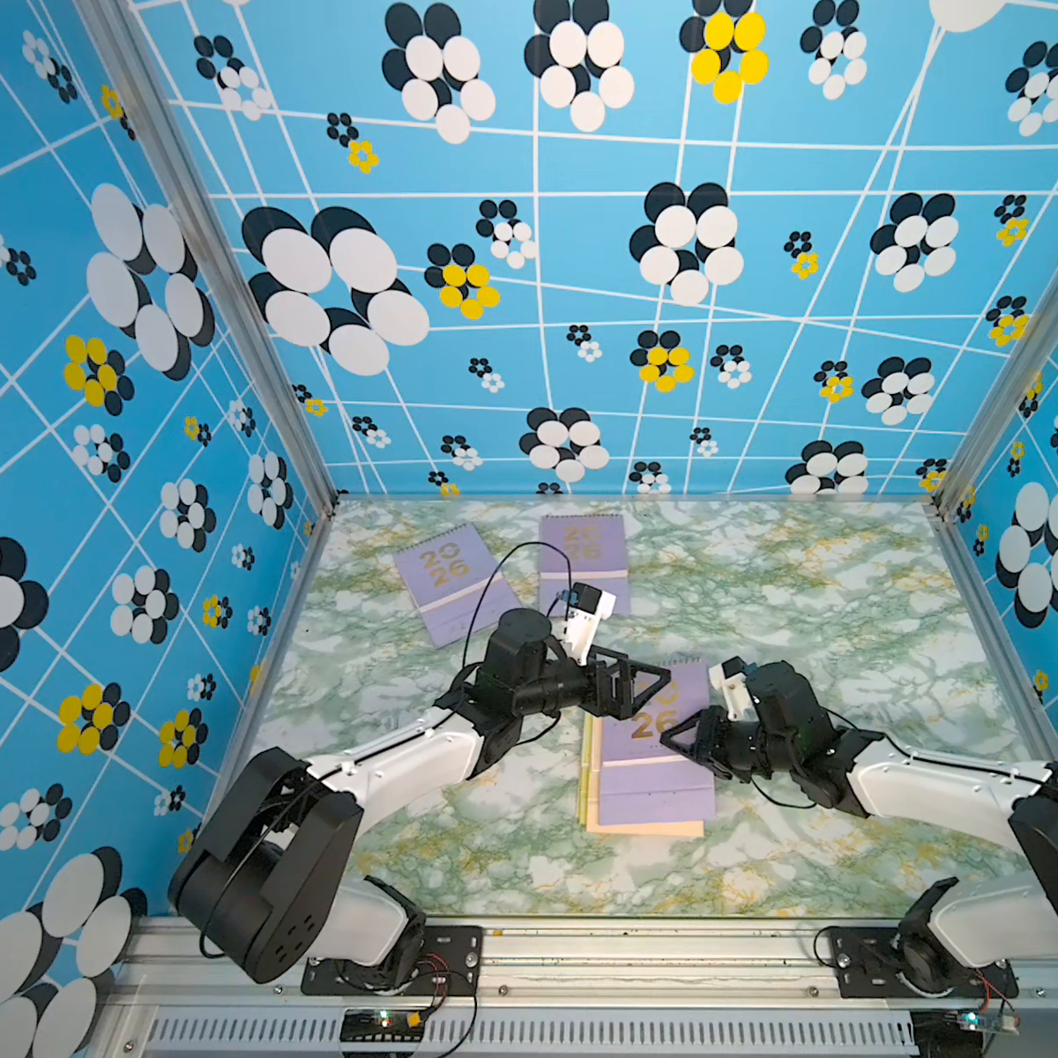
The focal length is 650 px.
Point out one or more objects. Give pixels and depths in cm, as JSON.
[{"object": "aluminium front rail", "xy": [704, 988], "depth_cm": 73.8}]
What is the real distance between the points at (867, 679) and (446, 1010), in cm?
71.3
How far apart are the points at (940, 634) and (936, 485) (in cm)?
35.4
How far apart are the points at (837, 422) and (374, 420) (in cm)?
80.9
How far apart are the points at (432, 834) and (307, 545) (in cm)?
62.7
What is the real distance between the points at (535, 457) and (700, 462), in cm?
30.9
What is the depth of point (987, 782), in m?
0.52
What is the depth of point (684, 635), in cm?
104.3
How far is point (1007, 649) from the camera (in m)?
1.07
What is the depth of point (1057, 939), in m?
0.50
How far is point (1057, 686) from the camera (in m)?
0.97
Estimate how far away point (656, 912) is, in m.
0.79
